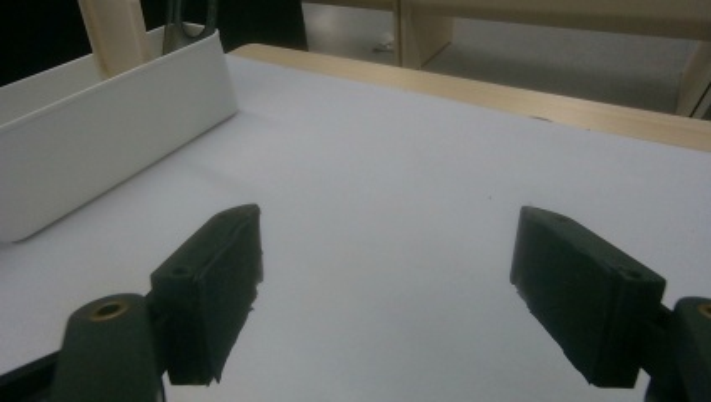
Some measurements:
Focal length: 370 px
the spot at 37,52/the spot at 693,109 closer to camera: the spot at 37,52
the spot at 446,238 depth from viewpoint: 26.9 cm
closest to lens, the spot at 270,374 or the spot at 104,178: the spot at 270,374
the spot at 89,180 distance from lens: 33.6 cm
